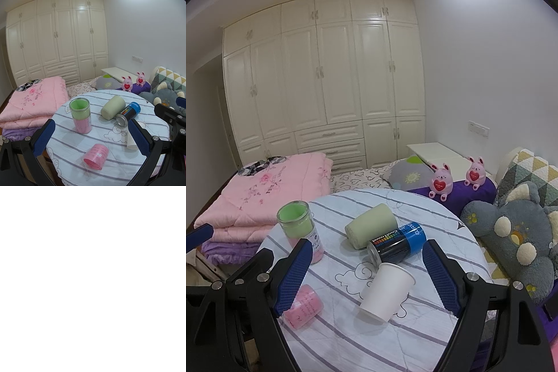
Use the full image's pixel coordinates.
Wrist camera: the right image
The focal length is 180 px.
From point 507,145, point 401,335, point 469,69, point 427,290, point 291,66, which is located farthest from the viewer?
point 291,66

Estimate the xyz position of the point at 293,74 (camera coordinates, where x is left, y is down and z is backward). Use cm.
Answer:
(82.8, -121.8, -148.6)

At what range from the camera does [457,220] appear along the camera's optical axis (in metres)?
0.427

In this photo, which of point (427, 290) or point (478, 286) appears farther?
point (427, 290)

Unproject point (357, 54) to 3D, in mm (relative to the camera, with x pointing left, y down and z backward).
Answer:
(146, -1442, -1526)

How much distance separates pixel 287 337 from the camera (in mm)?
188

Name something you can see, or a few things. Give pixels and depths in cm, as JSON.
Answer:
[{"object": "pink cup", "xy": [303, 307], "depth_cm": 20.9}, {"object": "white paper cup", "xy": [387, 291], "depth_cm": 22.9}, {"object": "pale green cup", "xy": [371, 229], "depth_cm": 36.3}, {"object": "round striped table", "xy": [370, 337], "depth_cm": 20.1}]

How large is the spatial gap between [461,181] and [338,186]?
100.2 cm

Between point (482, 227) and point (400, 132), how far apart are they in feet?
5.314

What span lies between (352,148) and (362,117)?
0.385 meters

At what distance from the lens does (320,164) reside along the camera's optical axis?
136.4 centimetres

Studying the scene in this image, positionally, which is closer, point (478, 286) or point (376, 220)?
point (478, 286)

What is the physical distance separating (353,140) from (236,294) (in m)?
2.027

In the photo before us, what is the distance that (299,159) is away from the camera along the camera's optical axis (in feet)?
4.662

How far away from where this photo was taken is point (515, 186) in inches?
26.93

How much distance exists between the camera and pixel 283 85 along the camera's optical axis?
4.961ft

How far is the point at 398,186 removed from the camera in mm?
1281

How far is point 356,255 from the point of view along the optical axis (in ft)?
1.188
